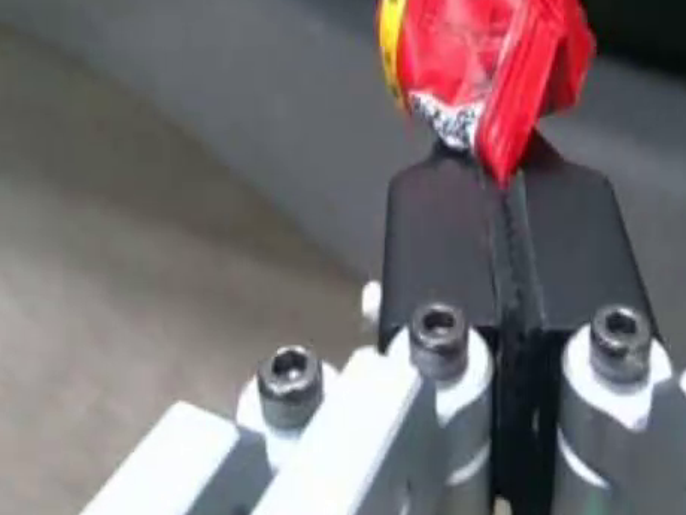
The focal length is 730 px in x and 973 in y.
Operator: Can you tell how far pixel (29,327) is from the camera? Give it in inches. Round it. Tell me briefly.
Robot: About 19 in from the camera.
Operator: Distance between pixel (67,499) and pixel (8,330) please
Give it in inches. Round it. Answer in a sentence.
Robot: It's about 4 in.
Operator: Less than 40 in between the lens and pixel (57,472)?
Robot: yes
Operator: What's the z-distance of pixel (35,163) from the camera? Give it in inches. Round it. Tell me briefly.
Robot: Depth: 21 in.
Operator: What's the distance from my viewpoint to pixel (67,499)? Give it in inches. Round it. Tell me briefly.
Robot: Maybe 16 in.
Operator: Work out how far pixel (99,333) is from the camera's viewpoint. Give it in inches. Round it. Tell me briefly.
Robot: Somewhere near 18 in.
